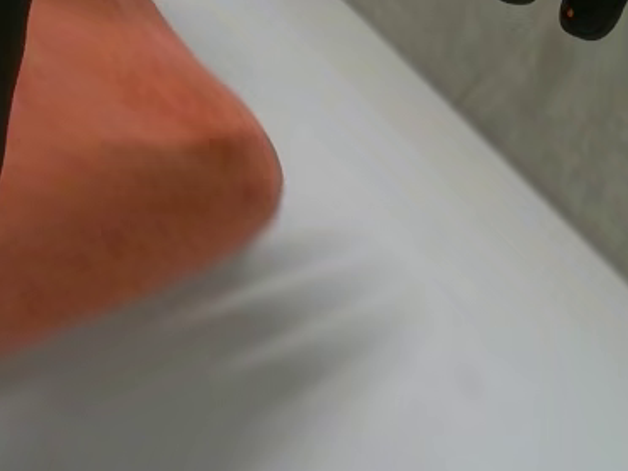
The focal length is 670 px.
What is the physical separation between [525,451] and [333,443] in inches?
4.56

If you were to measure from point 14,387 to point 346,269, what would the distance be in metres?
0.175

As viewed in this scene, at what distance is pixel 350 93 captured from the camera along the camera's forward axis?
1.661ft

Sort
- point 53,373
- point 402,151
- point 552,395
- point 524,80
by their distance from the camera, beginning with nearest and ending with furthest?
point 53,373
point 552,395
point 402,151
point 524,80

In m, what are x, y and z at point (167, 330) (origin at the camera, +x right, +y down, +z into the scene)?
(-0.051, 0.033, 0.237)

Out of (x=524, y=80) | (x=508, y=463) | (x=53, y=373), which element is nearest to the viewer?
(x=53, y=373)

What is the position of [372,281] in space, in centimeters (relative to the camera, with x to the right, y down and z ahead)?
(2.9, 2.2, 33.6)

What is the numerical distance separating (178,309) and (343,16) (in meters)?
0.500

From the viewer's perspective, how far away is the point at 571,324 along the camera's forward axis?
0.451 meters

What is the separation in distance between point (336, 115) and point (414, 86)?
0.207m

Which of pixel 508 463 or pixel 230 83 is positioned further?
pixel 230 83

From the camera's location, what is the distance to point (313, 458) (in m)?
0.236

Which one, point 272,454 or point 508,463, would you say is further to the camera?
point 508,463

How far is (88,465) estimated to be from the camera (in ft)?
0.613

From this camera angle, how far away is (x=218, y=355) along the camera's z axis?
242 mm

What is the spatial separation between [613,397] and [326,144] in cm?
23.4

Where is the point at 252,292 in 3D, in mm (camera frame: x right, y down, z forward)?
(-25, 23, 276)

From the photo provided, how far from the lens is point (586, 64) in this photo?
0.596 meters

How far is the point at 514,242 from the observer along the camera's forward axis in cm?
49.5

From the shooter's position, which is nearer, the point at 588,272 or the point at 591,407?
the point at 591,407

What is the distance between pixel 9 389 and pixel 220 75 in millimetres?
251

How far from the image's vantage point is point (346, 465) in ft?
0.800

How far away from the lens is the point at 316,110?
17.38 inches
